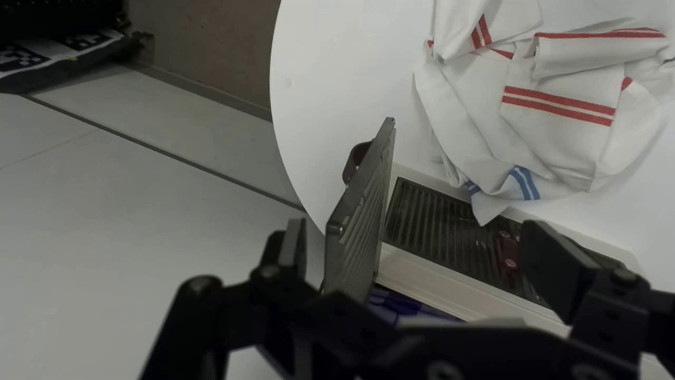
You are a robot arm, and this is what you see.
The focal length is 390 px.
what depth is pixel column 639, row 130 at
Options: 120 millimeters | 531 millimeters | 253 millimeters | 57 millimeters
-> 531 millimeters
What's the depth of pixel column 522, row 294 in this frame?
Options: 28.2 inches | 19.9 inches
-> 19.9 inches
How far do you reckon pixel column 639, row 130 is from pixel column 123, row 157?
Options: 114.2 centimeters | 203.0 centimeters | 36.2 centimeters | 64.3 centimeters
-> 114.2 centimeters
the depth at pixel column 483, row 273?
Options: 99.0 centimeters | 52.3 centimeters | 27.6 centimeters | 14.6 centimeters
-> 52.3 centimeters
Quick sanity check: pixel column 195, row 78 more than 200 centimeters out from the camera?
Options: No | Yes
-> No
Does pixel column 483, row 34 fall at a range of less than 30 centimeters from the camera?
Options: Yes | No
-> No
